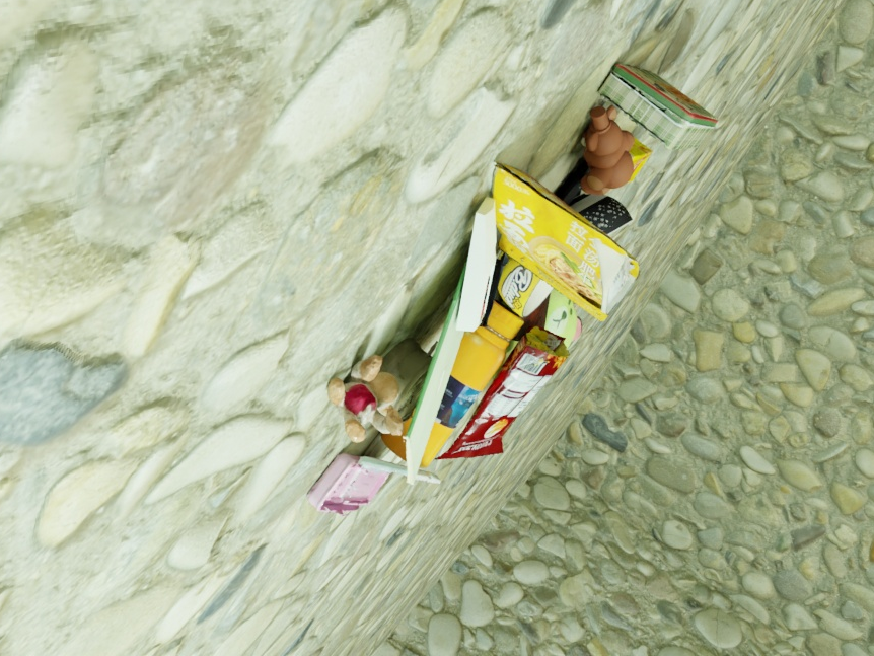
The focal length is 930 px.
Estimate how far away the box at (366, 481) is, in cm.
119.1
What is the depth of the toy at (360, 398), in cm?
95.5
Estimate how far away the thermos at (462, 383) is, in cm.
121.9
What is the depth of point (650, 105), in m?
1.122
